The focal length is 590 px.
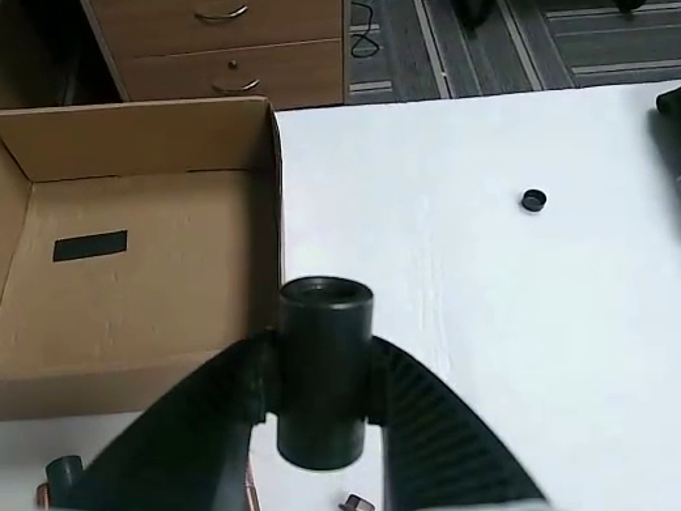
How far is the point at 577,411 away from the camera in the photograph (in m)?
0.330

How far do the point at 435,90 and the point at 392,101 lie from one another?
0.110 m

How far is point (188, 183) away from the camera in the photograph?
0.422 metres

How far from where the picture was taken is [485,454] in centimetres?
9.7

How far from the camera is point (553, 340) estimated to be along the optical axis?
1.163 ft

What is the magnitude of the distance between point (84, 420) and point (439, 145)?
0.302m

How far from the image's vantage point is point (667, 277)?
0.376 metres

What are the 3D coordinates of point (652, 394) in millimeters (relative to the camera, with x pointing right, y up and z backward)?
(178, -79, -335)

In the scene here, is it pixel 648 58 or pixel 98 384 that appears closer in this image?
pixel 98 384

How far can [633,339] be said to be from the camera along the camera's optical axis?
35.4 centimetres

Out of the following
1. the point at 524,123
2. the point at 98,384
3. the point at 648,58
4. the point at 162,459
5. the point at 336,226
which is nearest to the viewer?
the point at 162,459

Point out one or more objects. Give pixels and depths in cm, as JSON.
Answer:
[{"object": "grey striped carpet floor", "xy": [594, 33], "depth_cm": 154.9}]

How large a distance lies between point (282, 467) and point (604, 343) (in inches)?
7.97

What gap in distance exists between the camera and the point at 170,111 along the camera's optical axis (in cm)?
38.1

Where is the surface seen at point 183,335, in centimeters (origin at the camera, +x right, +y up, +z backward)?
(-9.6, -4.9, -35.9)

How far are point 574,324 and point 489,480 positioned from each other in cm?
29.5

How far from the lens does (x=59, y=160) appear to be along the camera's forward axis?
16.04 inches

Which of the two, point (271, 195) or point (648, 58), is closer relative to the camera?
point (271, 195)
